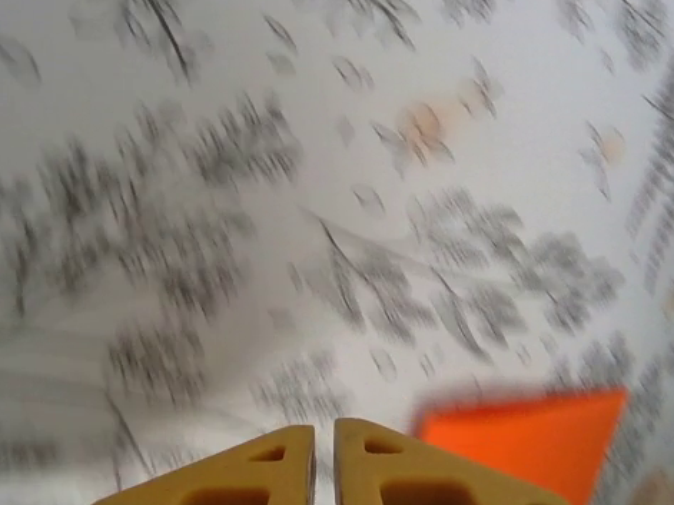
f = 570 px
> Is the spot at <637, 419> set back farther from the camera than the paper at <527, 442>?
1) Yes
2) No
1) Yes
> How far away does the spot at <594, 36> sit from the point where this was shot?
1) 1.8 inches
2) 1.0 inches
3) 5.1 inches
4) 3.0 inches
3) 5.1 inches
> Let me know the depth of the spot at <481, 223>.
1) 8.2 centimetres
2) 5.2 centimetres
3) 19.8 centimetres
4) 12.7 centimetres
4) 12.7 centimetres
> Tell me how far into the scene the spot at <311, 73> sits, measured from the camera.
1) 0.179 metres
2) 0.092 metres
2) 0.092 metres
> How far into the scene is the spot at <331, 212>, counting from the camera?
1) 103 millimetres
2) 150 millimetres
1) 103 millimetres
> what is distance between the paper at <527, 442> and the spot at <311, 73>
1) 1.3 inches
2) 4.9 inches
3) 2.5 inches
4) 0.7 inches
2) 4.9 inches
